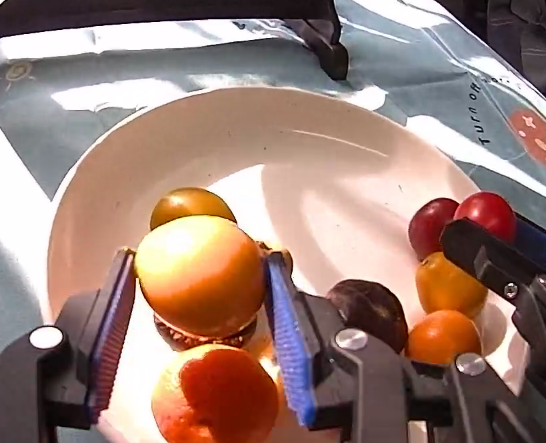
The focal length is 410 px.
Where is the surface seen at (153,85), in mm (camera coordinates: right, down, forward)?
(-88, -102, 286)

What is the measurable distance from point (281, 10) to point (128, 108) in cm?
19.7

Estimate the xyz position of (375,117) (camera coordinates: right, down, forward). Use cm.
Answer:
(7.4, -7.1, 27.9)

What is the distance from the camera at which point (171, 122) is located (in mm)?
237

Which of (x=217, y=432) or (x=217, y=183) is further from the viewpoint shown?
(x=217, y=183)

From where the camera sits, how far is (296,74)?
354 mm

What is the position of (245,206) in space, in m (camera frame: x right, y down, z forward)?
(-0.016, -0.009, 0.236)

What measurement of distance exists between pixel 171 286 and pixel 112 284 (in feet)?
0.05

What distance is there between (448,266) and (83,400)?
17.7 cm

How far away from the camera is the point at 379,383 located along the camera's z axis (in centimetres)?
7.3

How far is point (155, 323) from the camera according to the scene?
0.18 m

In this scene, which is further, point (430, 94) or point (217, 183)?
point (430, 94)

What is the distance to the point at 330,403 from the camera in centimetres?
7.4

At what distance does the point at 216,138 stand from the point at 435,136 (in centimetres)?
18.5

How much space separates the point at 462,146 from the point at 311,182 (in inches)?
6.04

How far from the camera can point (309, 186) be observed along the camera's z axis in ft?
0.85

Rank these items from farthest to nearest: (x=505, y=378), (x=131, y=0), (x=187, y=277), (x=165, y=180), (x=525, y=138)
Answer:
(x=525, y=138) → (x=131, y=0) → (x=165, y=180) → (x=505, y=378) → (x=187, y=277)

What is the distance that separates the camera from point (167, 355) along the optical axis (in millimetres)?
168

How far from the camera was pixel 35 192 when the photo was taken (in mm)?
208

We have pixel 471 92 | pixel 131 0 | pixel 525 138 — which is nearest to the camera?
pixel 131 0

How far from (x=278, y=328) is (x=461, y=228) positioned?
0.287 ft

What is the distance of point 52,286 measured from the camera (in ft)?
0.48
